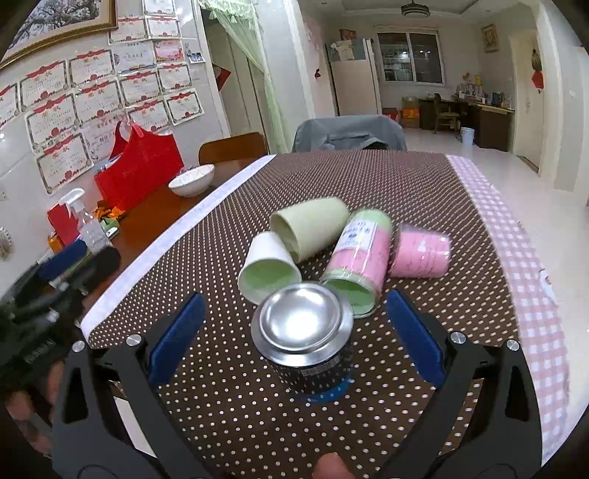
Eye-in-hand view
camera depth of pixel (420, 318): 7.8cm
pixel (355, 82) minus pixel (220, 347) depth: 281.7cm
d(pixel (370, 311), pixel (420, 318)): 15.6cm
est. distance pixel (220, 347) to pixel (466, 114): 470.4cm
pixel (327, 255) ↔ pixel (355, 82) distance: 373.3cm
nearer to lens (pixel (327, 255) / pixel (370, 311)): Pixel (370, 311)
